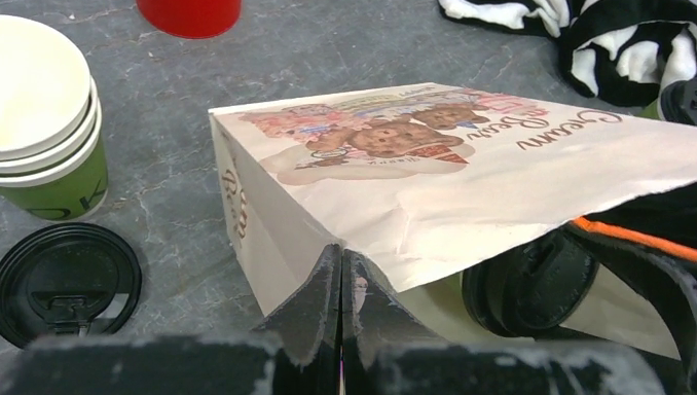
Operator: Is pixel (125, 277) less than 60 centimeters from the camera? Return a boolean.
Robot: true
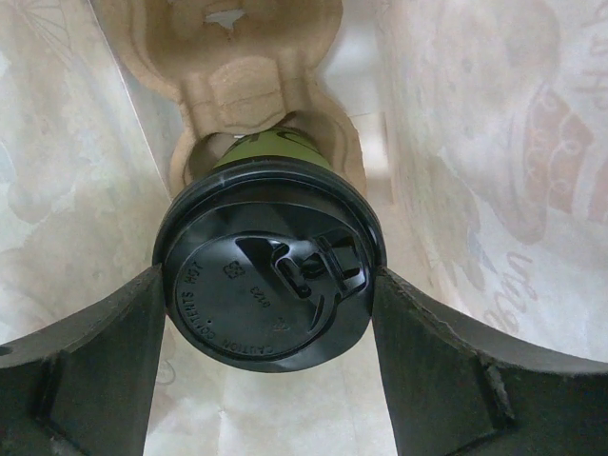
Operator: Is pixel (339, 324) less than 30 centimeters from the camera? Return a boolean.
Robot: true
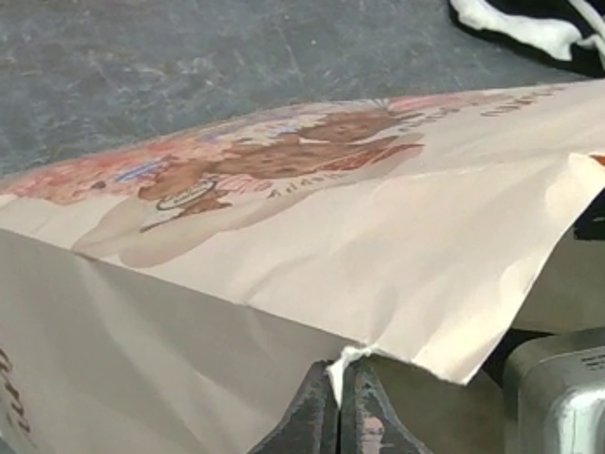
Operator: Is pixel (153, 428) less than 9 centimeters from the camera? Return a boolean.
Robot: false
